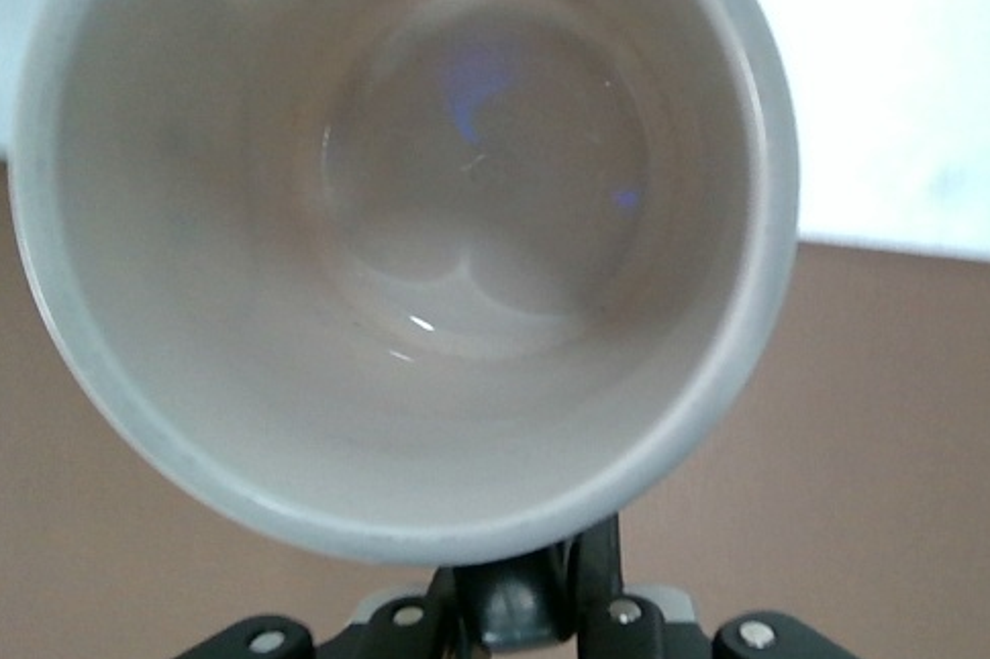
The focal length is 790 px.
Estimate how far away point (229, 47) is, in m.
0.132
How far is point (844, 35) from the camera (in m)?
0.262
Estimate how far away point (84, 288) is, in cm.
10.4
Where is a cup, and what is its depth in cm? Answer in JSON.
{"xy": [403, 164], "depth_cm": 17.5}
